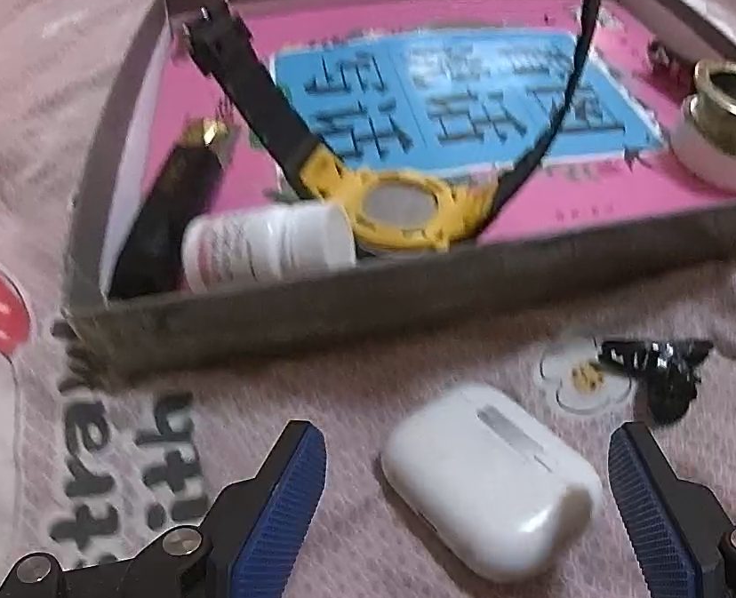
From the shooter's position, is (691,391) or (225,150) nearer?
(691,391)

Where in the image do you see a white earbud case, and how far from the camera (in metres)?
(492,482), 0.129 metres

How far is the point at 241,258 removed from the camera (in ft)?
0.488

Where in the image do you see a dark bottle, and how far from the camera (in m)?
(171, 213), 0.169 m

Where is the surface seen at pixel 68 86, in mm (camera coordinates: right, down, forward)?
(-172, -114, 257)

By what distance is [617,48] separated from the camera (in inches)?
10.48

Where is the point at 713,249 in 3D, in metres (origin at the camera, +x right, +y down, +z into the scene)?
(0.126, -0.018, 0.172)

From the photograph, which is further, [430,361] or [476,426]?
[430,361]

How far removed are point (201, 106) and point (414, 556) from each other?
0.210 meters

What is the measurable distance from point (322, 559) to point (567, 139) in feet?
0.613

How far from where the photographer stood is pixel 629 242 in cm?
15.6

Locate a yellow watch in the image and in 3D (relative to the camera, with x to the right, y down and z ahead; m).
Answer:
(406, 209), at (0.012, -0.028, 0.172)

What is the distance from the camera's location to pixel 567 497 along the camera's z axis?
125mm

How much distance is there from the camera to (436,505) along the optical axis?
0.132 meters

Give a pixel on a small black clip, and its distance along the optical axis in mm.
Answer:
(660, 369), 161 mm

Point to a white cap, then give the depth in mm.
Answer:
(718, 163), 188 mm

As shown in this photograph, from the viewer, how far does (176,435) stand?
152mm

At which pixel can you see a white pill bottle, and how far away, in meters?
(268, 249), 0.147 meters

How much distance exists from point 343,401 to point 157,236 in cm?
7.7

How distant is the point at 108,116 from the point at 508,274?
16.7cm

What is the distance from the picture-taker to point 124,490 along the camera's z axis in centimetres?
14.1

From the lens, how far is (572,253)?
15.4cm

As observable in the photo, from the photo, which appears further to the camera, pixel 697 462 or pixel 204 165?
pixel 204 165
